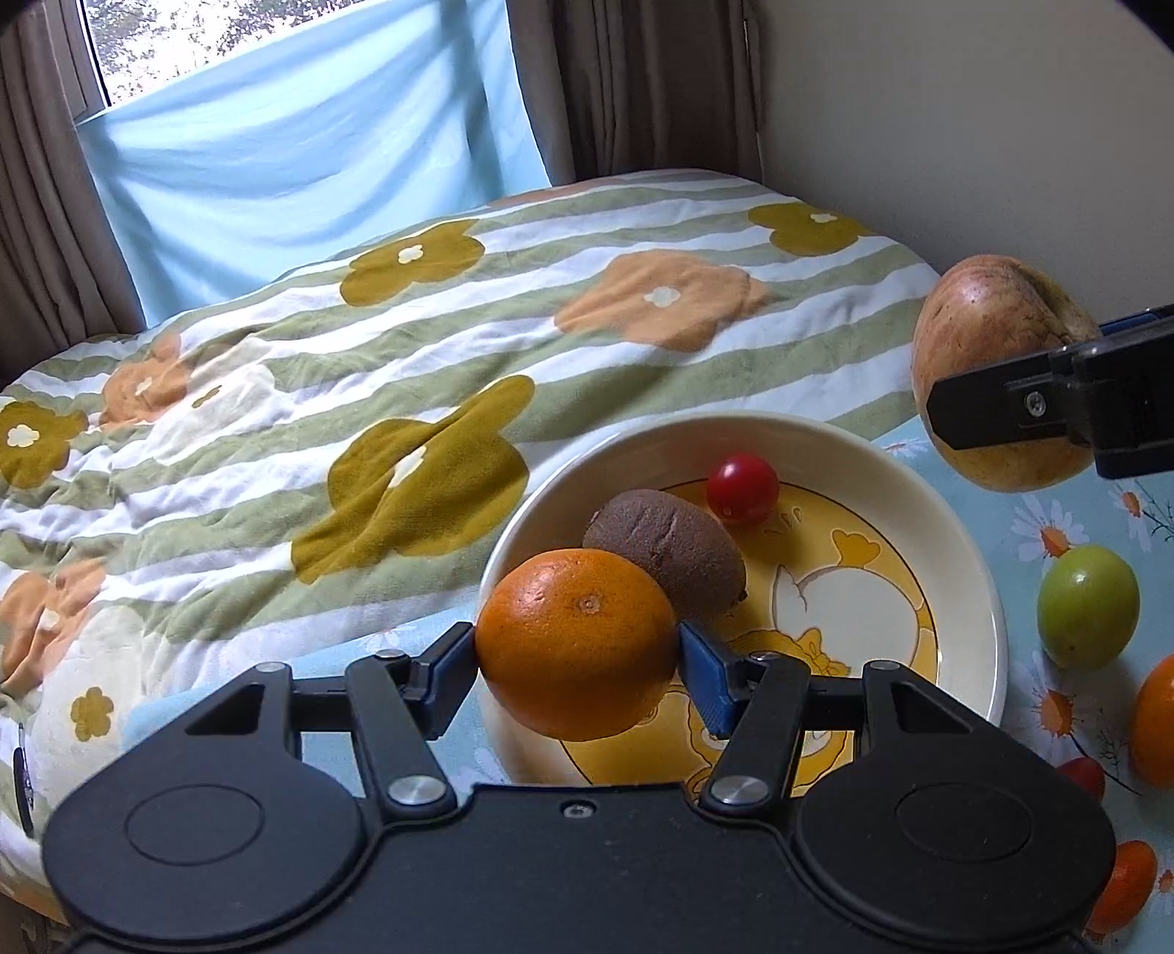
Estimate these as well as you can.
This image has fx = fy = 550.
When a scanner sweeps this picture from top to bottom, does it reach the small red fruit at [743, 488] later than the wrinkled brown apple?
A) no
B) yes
B

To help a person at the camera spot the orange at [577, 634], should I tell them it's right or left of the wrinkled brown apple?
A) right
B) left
B

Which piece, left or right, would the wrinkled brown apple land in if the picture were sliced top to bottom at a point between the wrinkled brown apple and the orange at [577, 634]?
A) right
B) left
A

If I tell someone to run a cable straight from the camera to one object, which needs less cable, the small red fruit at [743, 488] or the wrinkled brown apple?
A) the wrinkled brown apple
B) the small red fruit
A

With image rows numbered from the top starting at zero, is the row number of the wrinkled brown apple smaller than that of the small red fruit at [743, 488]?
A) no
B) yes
B

